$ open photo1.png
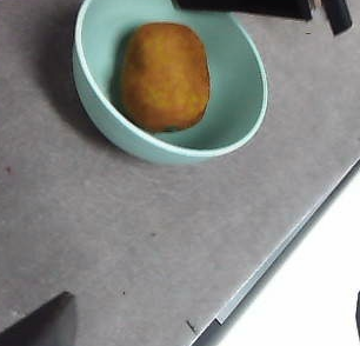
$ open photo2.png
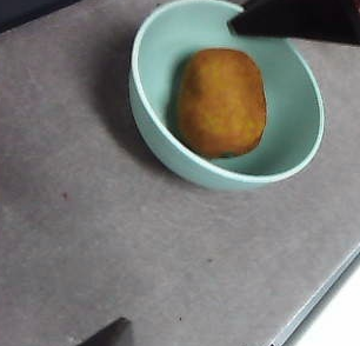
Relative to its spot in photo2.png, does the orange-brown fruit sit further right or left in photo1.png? left
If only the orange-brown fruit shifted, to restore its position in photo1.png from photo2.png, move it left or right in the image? left
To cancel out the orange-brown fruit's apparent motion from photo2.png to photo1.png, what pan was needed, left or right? left
